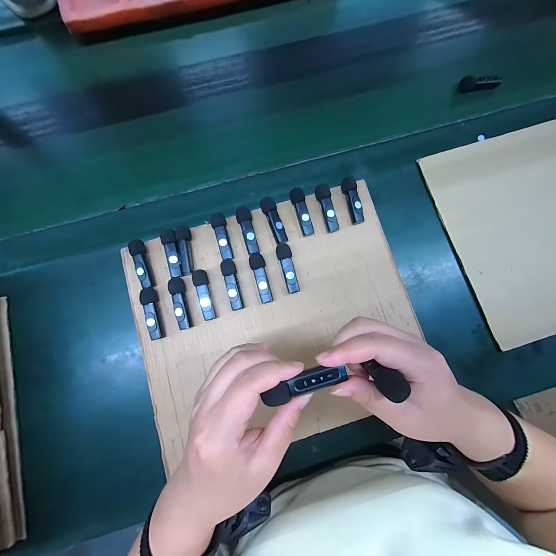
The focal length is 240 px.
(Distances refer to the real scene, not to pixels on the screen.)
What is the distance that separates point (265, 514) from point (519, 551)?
0.615 feet

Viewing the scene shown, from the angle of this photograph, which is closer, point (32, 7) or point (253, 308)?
point (253, 308)

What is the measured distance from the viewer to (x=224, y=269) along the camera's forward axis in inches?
12.02

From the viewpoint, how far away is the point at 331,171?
363 millimetres

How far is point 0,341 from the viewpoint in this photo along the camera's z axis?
31.9cm

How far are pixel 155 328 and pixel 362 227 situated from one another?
0.976 feet

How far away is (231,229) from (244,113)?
231 mm

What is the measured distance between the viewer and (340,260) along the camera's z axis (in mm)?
323

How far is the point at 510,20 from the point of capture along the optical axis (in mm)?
597

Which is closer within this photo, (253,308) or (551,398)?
(253,308)

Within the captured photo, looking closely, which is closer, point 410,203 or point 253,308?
point 253,308

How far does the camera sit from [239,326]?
308 millimetres

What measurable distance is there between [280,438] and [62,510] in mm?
349

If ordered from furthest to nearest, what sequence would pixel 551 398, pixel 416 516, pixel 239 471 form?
pixel 551 398
pixel 416 516
pixel 239 471

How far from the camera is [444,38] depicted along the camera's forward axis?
44.0 cm

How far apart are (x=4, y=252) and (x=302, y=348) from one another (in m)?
0.45

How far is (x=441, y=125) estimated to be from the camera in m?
0.40

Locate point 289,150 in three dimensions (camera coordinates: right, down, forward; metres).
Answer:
(0.019, -0.208, 0.393)

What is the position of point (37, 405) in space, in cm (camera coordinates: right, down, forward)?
(-31.1, 16.5, 31.1)

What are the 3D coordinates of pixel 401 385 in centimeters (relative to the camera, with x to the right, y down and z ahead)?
(8.3, 7.3, 16.3)

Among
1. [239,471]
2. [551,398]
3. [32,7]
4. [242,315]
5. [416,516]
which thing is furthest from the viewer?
[551,398]

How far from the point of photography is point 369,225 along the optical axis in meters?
0.33
